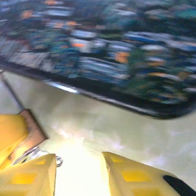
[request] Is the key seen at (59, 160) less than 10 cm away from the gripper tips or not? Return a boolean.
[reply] True
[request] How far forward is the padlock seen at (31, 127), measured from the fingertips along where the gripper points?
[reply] 1.7 cm
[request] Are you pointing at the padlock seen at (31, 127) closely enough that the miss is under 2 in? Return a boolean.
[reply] True
